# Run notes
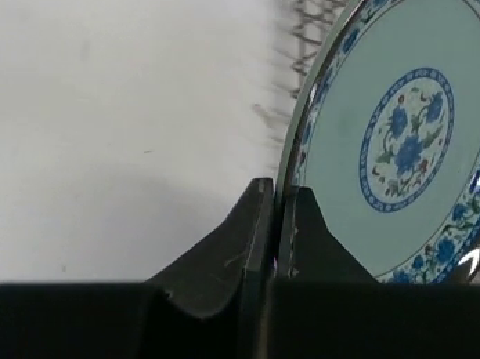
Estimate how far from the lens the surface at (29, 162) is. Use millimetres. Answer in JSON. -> {"answer_mm": 362}
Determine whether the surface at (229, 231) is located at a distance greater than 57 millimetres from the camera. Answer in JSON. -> {"answer": true}
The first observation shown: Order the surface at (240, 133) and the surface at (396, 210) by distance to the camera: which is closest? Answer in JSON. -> {"answer": "surface at (396, 210)"}
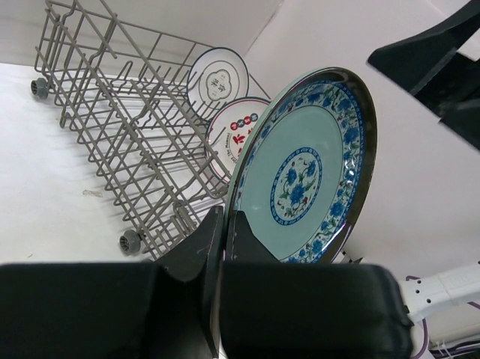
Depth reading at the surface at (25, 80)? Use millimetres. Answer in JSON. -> {"answer_mm": 535}
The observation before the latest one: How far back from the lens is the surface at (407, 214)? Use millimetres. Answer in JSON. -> {"answer_mm": 204}
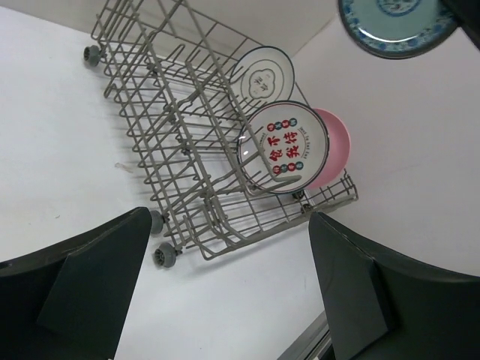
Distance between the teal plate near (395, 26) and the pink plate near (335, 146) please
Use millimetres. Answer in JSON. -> {"answer_mm": 372}
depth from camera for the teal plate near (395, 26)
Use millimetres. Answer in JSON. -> {"answer_mm": 339}
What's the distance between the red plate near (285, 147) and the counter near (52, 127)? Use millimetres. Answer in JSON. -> {"answer_mm": 423}
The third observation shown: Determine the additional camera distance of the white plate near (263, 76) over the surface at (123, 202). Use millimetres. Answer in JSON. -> {"answer_mm": 269}
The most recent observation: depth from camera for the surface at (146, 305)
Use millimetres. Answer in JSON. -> {"answer_mm": 392}
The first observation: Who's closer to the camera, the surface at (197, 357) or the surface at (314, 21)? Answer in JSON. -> {"answer": "surface at (197, 357)"}
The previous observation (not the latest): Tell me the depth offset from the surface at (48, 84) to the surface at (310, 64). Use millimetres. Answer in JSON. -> {"answer_mm": 350}
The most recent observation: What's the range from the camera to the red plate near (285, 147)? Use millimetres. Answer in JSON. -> {"answer_mm": 628}
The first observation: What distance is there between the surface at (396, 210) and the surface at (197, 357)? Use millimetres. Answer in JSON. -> {"answer_mm": 160}
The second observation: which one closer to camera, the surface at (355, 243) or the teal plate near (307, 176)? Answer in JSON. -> {"answer": "teal plate near (307, 176)"}
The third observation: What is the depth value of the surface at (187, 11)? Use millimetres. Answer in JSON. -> {"answer_mm": 594}
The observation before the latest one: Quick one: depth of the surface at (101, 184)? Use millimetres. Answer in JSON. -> {"answer_mm": 499}
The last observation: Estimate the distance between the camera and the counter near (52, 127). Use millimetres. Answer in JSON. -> {"answer_mm": 427}
